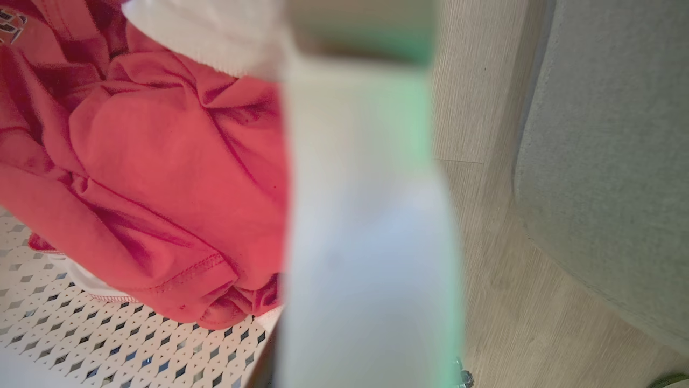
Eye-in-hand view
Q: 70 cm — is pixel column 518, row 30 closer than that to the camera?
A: yes
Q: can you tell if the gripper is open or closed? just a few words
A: can't tell, too blurry
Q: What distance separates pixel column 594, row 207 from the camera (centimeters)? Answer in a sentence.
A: In camera coordinates, pixel column 594, row 207 has a depth of 16.7 cm.
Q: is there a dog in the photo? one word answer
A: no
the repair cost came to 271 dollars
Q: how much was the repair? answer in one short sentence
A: the repair cost 271 dollars.
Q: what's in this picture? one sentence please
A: a red piece of clothing and some white fabric lie in a white basket with diamond-shaped holes, next to a grey upholstered piece of furniture on a wood-look floor, with a blurry pale object in front of the camera.
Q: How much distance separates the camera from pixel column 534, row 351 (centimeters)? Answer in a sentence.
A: From where the picture was taken, pixel column 534, row 351 is about 44.8 cm away.
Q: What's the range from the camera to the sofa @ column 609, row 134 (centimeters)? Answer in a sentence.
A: Seen from the camera, the sofa @ column 609, row 134 lies at a depth of 16.0 cm.
